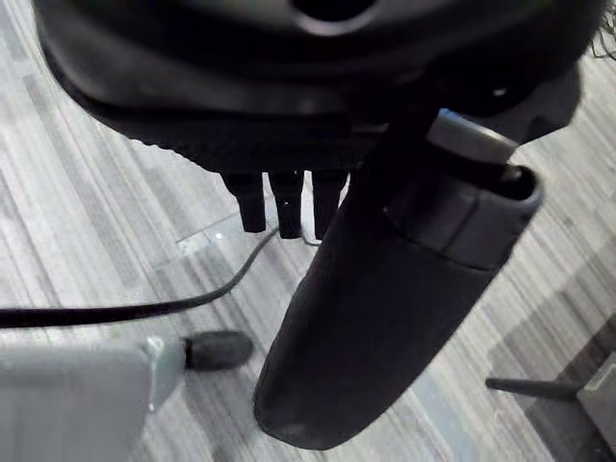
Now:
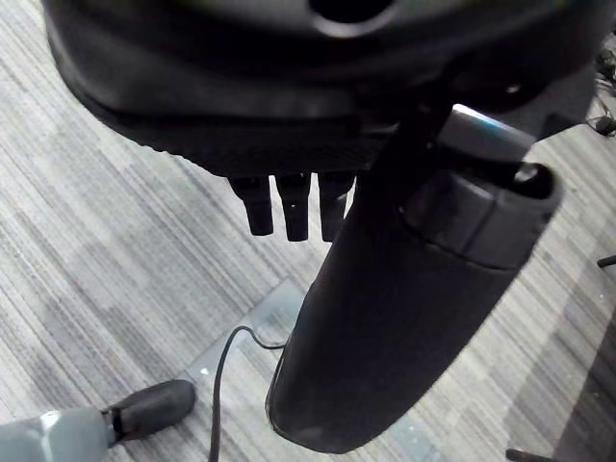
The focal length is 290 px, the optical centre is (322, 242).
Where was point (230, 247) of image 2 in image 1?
hidden
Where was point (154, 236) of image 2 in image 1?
hidden
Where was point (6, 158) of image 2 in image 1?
hidden
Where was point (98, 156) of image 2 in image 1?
hidden
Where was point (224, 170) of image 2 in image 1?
on the gripper
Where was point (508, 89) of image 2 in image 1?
on the gripper
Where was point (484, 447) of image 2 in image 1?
[462, 368]
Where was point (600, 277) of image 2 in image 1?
out of view
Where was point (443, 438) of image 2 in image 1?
hidden
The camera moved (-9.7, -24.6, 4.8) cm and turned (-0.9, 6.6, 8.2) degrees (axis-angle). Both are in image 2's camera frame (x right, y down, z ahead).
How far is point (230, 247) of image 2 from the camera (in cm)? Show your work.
Match in image 1: hidden, so can't triangulate
Depth by eye ≈ 62.6 cm
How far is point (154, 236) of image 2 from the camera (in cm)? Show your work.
Match in image 1: hidden, so can't triangulate
Depth by eye ≈ 58.3 cm
